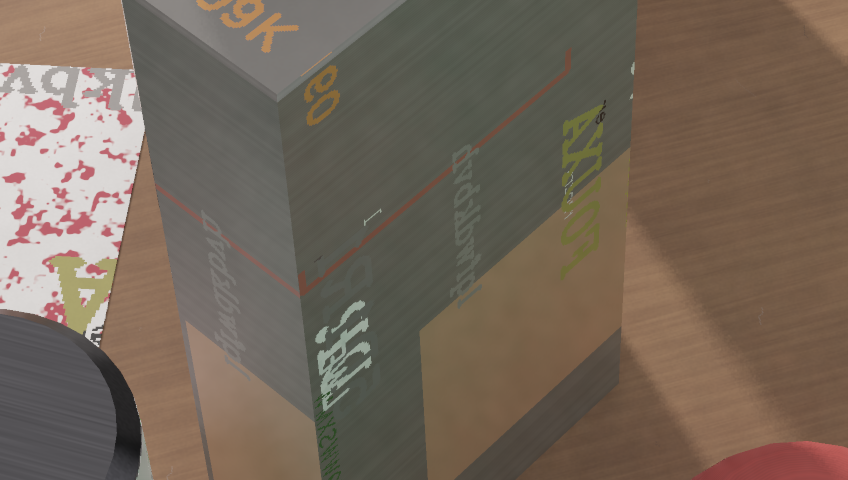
| the surface at x=262, y=102 to the surface at x=773, y=49 dist | 27.8cm. |
| the surface at x=128, y=426 to the surface at x=369, y=285 dist | 5.5cm. |
| the surface at x=31, y=337 to the surface at x=799, y=279 dist | 22.9cm. |
| closest between the surface at x=799, y=279 and the surface at x=408, y=466 | The surface at x=408, y=466. |
| camera depth of the surface at x=773, y=49 | 68.2cm. |
